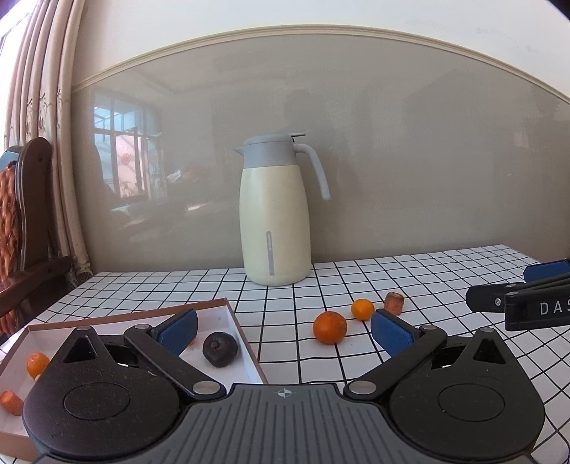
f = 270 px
Is the orange at x=329, y=326 too wide to fit in a gripper that opens to 3.3 inches?
Options: Yes | No
No

Left or right: which way does the orange at x=329, y=326 travel to reach the box at x=216, y=314 in this shot?
Options: left | right
left

To get to the box at x=216, y=314, does the cream thermos jug need to travel up or down in the frame?
Options: down | up
down

Benchmarked against the orange at x=329, y=326, is the cream thermos jug farther or closer from the viewer's standpoint?
Options: closer | farther
farther

In image coordinates, must the orange at x=329, y=326 move up or down to reach the cream thermos jug?
Options: up | down
up

